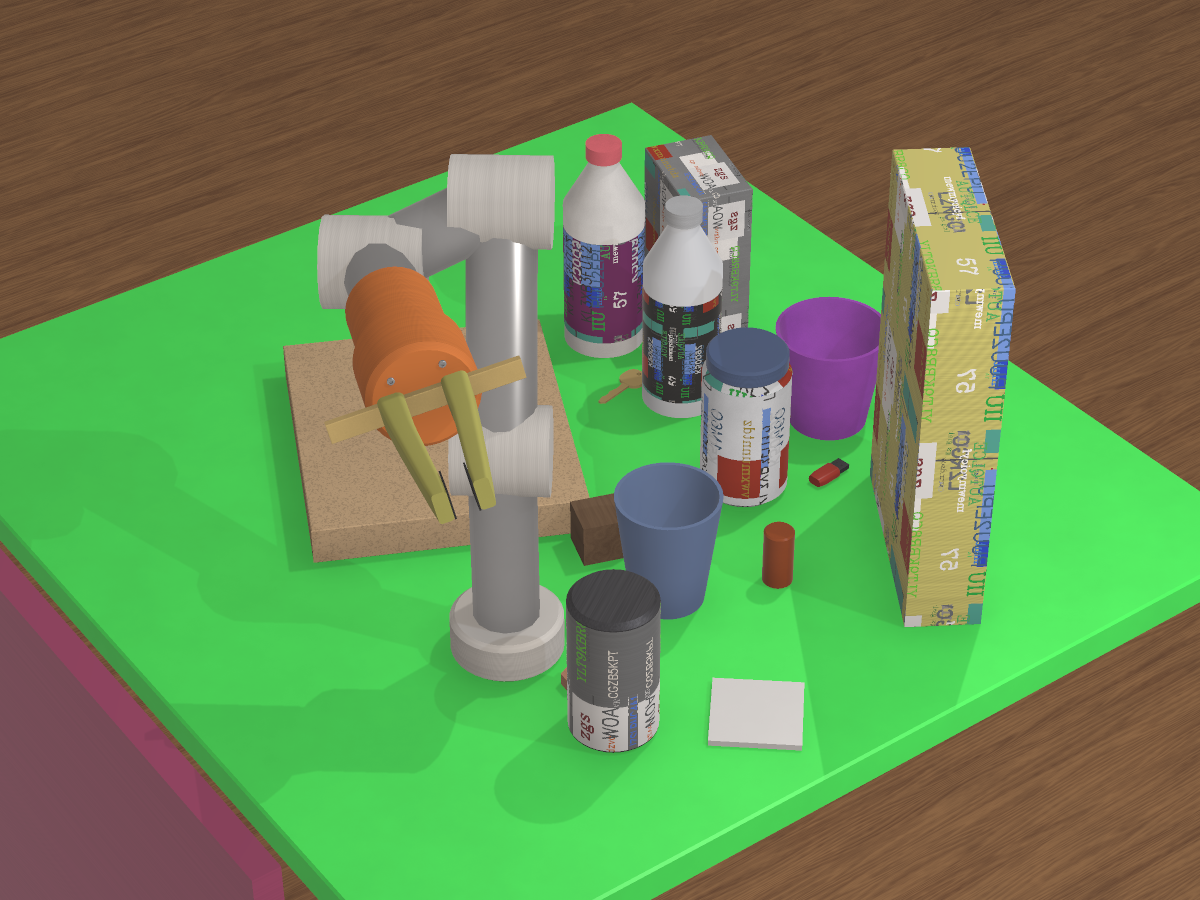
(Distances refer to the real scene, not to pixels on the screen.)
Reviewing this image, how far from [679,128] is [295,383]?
2.268 metres

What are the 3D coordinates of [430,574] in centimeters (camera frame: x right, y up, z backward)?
(-13.1, -9.6, -215.7)

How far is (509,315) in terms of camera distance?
1.926 meters

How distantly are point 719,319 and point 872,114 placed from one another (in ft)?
7.579

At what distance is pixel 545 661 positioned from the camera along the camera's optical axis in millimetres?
2057

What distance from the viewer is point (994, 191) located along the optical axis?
4337 mm

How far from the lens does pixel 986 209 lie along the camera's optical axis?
6.575ft

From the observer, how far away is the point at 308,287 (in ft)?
8.113

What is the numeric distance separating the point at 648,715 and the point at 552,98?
2.694m

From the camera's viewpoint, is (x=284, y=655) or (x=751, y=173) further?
(x=751, y=173)

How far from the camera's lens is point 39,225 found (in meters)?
4.269

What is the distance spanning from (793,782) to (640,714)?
0.118m

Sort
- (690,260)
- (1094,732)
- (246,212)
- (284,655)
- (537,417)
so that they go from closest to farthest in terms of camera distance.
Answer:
(537,417) → (284,655) → (690,260) → (1094,732) → (246,212)

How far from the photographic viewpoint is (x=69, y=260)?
419.1 cm

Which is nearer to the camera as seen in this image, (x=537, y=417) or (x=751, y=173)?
(x=537, y=417)

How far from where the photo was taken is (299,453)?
2228mm

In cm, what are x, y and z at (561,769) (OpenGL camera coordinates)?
(-2.7, -22.6, -198.5)
